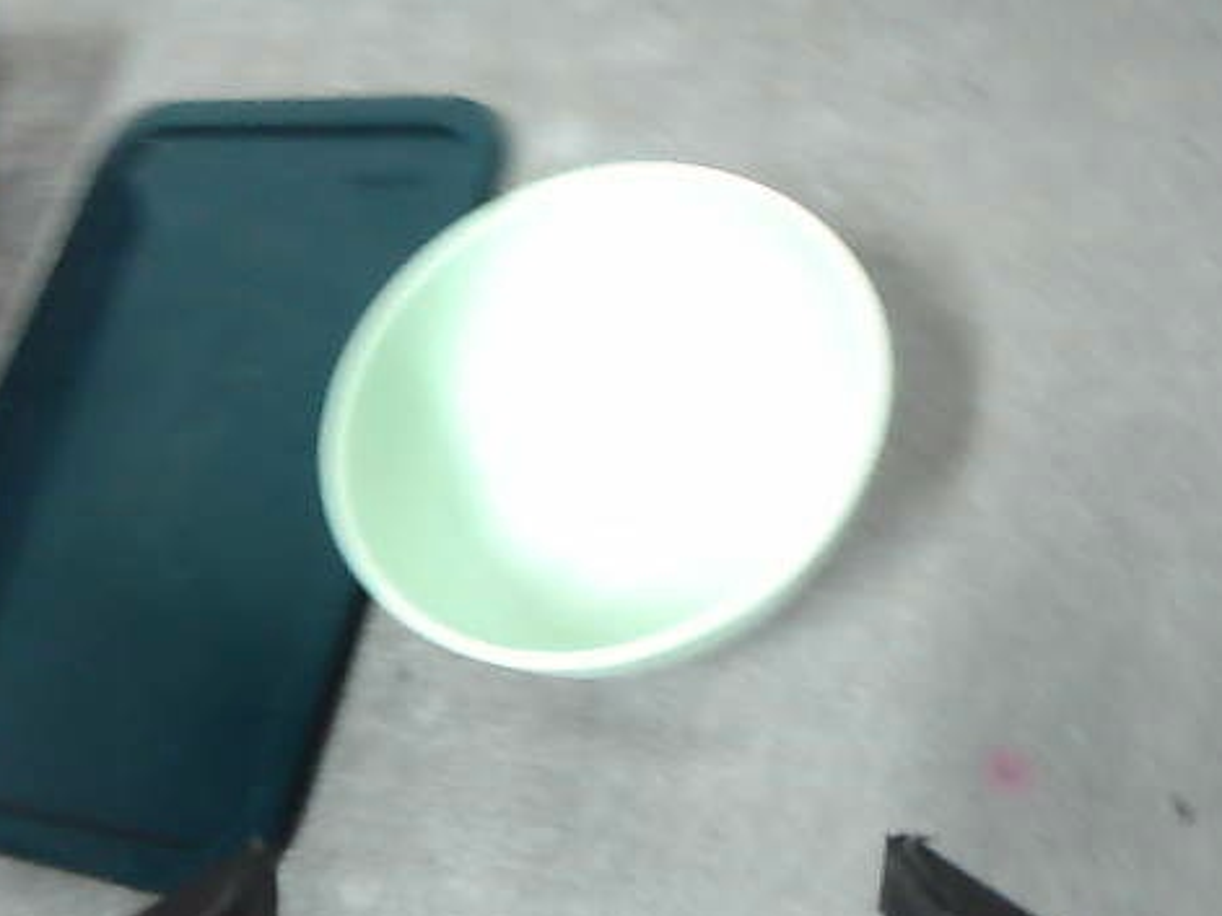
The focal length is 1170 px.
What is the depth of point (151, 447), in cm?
37.9
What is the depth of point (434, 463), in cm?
33.2
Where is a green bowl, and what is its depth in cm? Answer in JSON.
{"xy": [608, 411], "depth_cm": 34.4}
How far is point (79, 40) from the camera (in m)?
0.476
